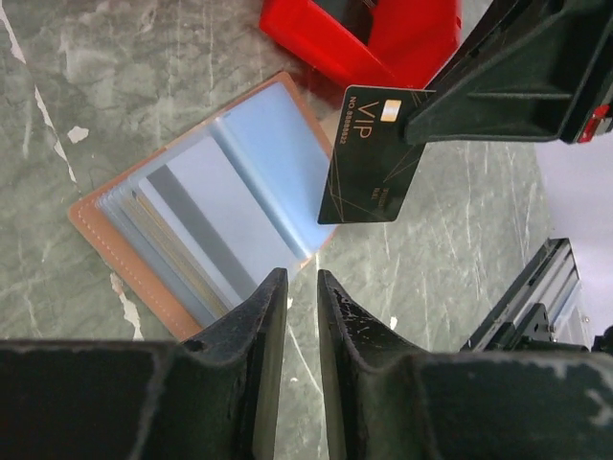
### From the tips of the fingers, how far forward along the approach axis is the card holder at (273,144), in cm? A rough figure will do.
10 centimetres

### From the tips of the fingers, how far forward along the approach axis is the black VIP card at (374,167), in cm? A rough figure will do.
8 centimetres

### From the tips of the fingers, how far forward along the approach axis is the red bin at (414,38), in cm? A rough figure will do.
20 centimetres

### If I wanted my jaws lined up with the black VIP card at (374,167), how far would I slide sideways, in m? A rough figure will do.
0.04 metres to the right

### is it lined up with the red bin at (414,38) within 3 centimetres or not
no

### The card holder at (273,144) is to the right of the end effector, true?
no

